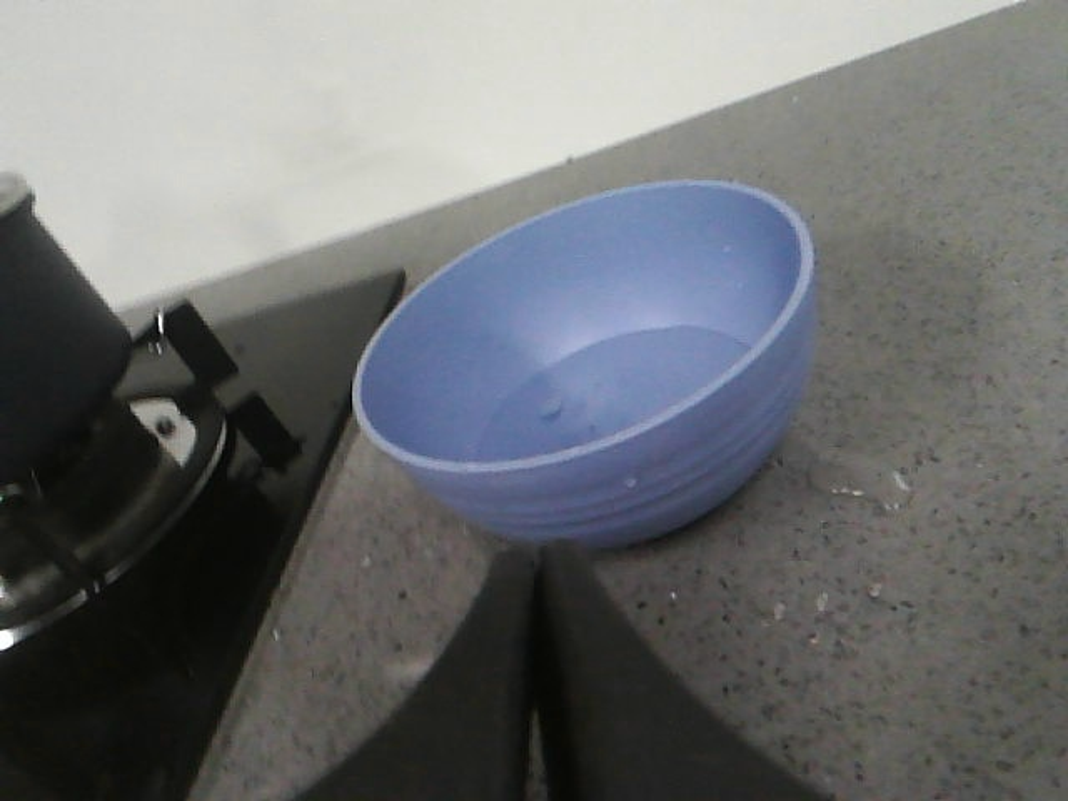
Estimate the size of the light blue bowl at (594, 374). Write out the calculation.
Real size ~ 12.2 cm
Edge pixels: (407, 471), (813, 268)
Size in the image = sqrt((813 - 407)**2 + (471 - 268)**2) = 454 px
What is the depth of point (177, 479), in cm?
38.1
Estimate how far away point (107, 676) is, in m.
0.304
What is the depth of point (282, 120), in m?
0.570
